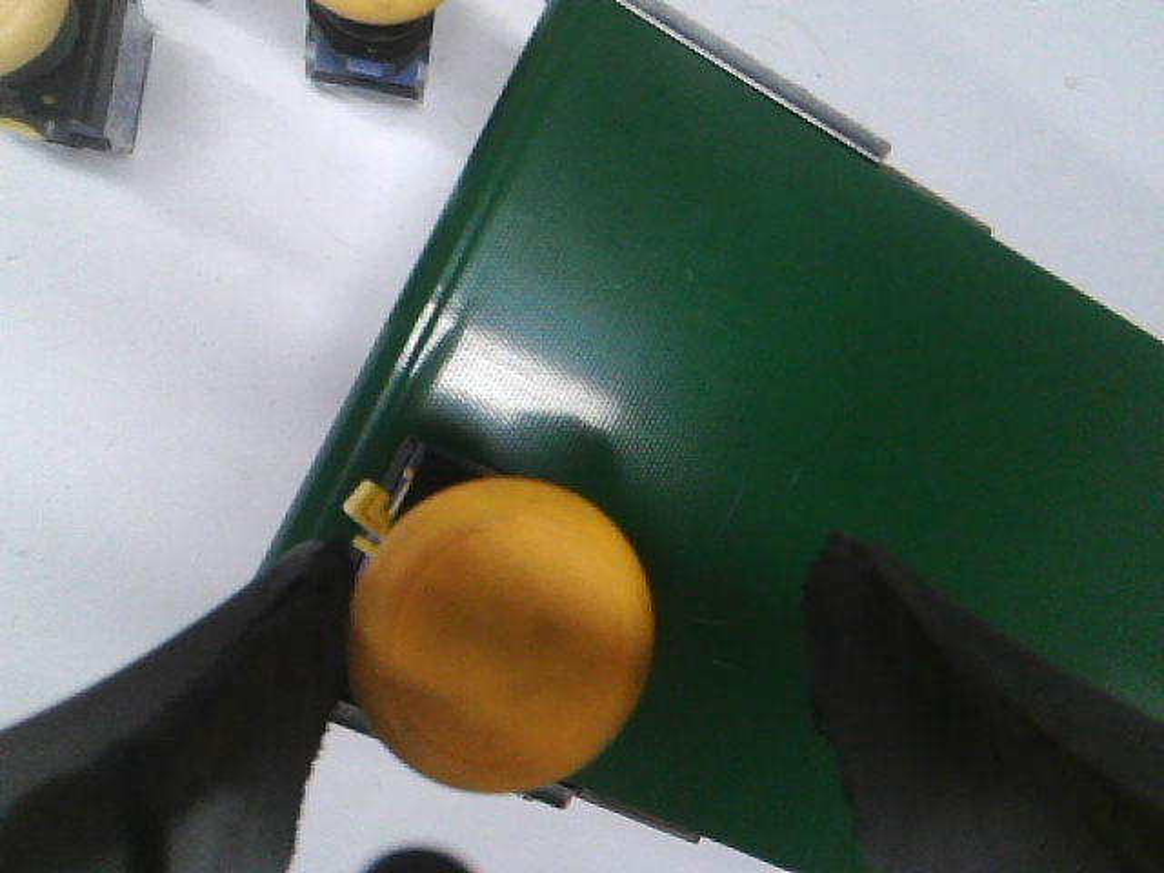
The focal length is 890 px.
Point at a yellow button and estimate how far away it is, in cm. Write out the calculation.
Location: (502, 641)
Endpoints: (501, 477), (501, 790)
Span in the image = 790 − 477 = 313 px
Physical span ≈ 4.0 cm
Distance from the camera = focal length × physical span ÷ span in the image = 890 × 4.0 ÷ 313 = 11.4 cm
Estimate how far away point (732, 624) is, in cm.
19.8
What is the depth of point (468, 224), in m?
0.182
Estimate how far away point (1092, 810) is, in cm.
6.6
